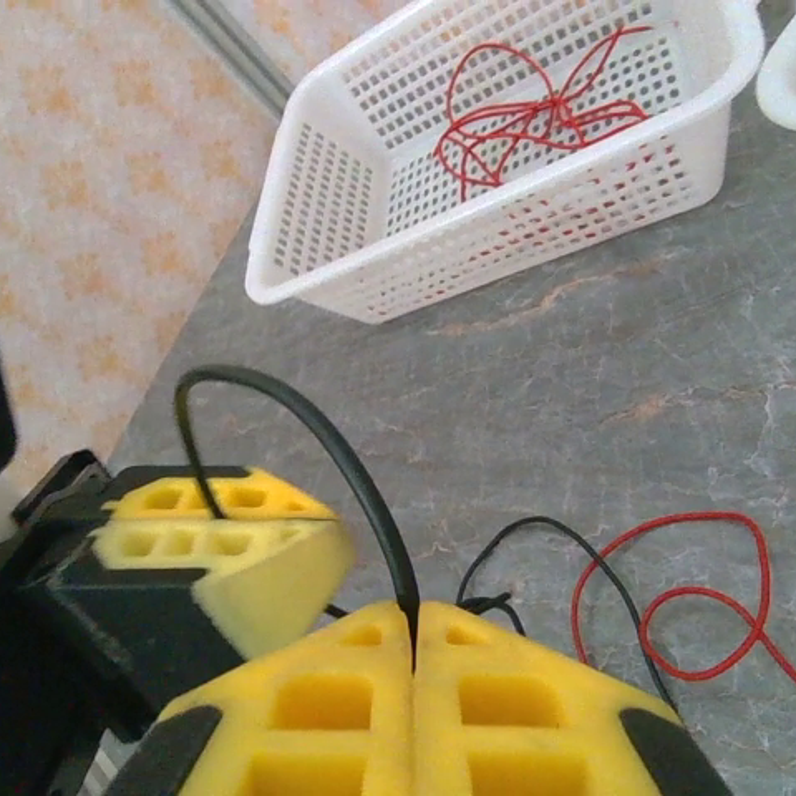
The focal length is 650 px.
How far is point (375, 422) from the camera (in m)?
0.48
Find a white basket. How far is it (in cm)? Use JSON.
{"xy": [337, 219], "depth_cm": 54.6}
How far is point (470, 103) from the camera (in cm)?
56.8
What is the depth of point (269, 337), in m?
0.61
